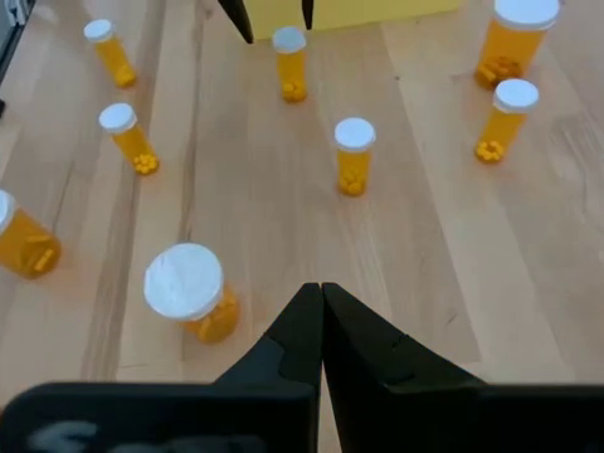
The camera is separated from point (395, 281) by 0.281 m.
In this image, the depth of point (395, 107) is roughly 0.361 m.
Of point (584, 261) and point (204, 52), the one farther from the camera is point (204, 52).
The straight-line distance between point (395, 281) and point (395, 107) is 0.163 m.
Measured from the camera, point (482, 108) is 0.352 m away.
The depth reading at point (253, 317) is 0.276 m.
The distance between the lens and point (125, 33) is 0.457 m.
